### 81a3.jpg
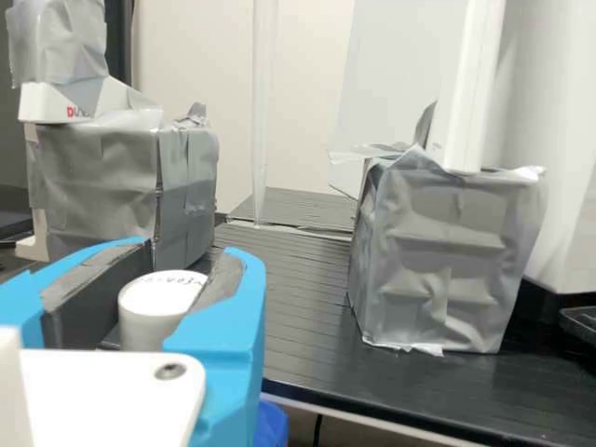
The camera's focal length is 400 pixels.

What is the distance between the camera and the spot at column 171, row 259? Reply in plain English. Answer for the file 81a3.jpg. It's roughly 30.9 centimeters from the lens.
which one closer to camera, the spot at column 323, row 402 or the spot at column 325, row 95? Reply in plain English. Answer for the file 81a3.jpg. The spot at column 323, row 402 is in front.
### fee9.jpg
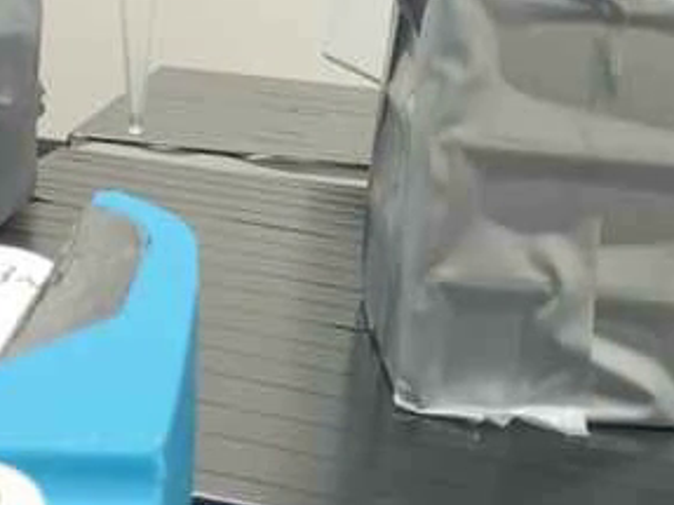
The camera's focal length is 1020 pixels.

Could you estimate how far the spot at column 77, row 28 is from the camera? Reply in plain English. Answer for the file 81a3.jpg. I'd estimate 27.2 centimeters.
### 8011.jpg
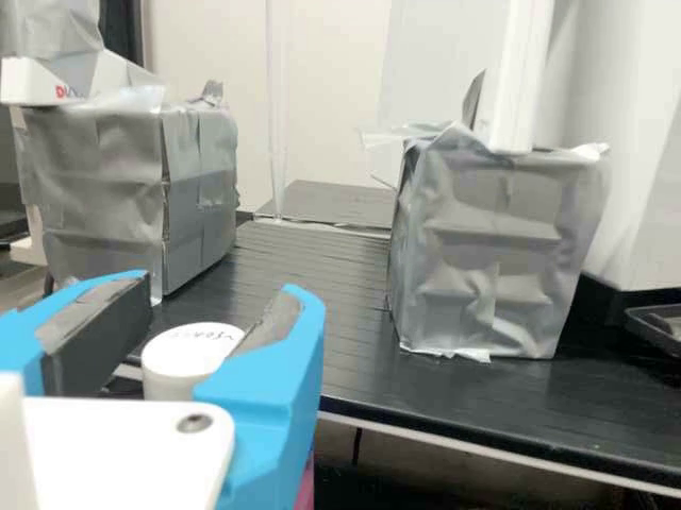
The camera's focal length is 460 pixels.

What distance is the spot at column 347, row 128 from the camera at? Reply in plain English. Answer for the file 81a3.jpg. 50.6 centimeters.
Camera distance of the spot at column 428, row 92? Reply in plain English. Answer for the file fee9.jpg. Its depth is about 25.4 centimeters.
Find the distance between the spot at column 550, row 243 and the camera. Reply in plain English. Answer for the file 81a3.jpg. 26.5 centimeters from the camera.
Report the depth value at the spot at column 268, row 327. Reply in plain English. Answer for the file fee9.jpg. Estimated at 31.8 centimeters.
